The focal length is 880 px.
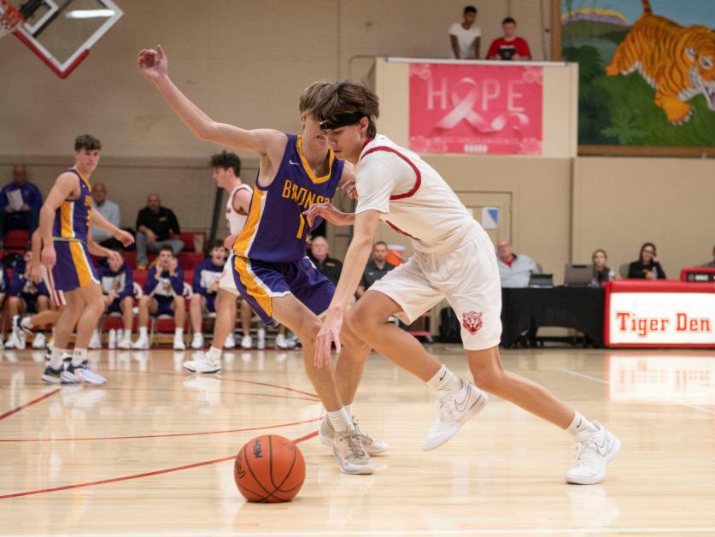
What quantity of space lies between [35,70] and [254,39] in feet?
13.0

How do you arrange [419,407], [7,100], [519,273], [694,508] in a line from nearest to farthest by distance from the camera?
[694,508]
[419,407]
[519,273]
[7,100]

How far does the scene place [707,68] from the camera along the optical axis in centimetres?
1583

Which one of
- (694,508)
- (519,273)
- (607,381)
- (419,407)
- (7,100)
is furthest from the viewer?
(7,100)

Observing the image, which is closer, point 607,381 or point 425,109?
point 607,381

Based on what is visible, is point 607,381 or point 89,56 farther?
point 89,56

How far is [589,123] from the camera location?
51.0 feet

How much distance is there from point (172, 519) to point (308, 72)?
45.4 ft

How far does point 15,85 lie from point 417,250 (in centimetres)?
1379

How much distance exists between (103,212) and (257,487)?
1213cm

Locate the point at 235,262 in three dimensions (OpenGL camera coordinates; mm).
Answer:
(-583, 27, -4202)

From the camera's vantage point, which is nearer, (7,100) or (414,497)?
(414,497)

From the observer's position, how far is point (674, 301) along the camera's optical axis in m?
12.3

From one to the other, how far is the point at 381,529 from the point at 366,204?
117 cm

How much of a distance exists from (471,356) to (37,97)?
14056 millimetres

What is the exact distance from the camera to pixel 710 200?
49.6 ft

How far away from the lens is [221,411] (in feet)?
19.1

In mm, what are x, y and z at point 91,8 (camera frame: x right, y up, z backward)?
(-4170, 4083, -13808)

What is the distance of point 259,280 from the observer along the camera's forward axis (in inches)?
161

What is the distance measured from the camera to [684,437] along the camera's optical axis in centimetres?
488

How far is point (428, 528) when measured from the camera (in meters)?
2.92

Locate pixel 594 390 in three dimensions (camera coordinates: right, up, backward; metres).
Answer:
(1.96, -1.00, -7.28)

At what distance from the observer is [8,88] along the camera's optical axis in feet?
51.5
